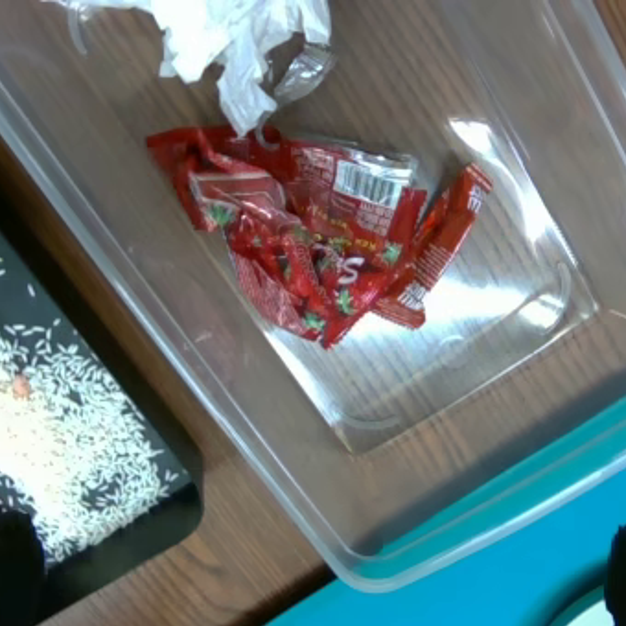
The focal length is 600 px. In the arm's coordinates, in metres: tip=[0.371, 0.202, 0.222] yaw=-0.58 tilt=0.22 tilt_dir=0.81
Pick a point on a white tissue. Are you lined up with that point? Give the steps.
White tissue: pixel (220, 30)
Spot straight below the gripper: (306, 303)
Error right in the image ≈ -0.035 m
Error up in the image ≈ 0.116 m
Image right, in the arm's axes = (cos(yaw), sin(yaw)) = (cos(-0.58), sin(-0.58)) = (0.836, -0.548)
Image up, in the arm's axes = (-sin(yaw), cos(yaw)) = (0.548, 0.836)
Move = error right × image right + error up × image up = -0.035 × (0.836, -0.548) + 0.116 × (0.548, 0.836) = (0.034, 0.116) m
New position = tip + move = (0.371, 0.202) + (0.034, 0.116) = (0.405, 0.318) m
Distance to move = √(0.034² + 0.116²) = 0.121 m
Lined up (within 0.02 m)? 0.121 ≥ 0.02, so no
